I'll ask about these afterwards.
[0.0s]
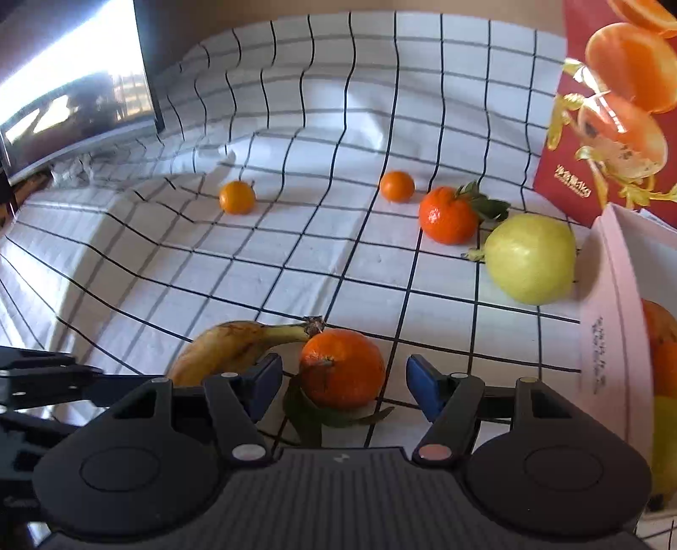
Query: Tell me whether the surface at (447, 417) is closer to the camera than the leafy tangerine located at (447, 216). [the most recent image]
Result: Yes
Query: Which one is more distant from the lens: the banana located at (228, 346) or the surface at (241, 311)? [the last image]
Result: The surface at (241, 311)
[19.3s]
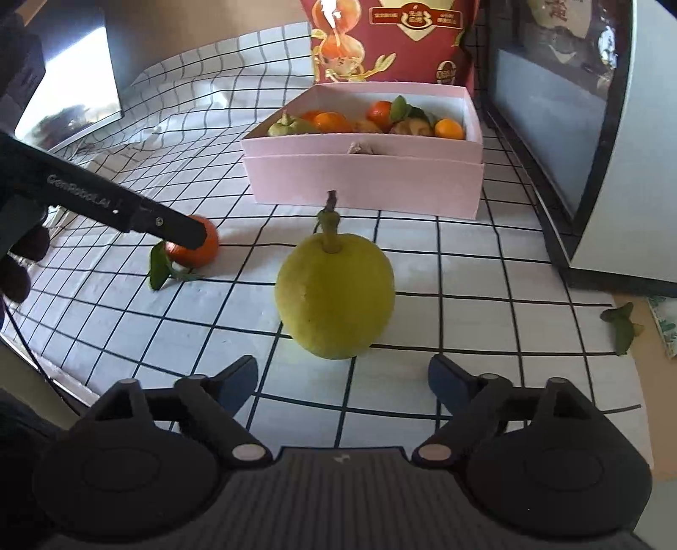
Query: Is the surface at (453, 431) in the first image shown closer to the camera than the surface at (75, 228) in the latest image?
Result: Yes
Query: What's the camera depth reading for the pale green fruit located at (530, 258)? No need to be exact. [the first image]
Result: 161 mm
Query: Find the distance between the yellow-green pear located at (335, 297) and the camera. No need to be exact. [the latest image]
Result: 132 mm
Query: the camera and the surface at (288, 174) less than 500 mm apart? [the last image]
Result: Yes
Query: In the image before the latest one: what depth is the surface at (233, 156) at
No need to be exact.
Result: 308 mm
